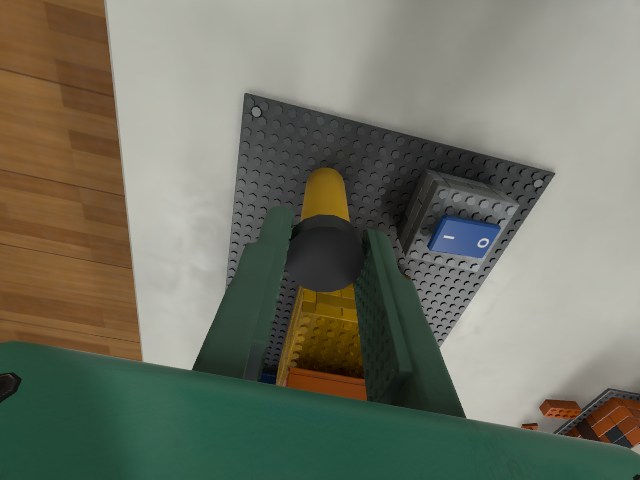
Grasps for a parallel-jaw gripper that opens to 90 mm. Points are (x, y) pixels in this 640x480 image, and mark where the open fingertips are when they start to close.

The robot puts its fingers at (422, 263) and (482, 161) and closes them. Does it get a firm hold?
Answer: Yes

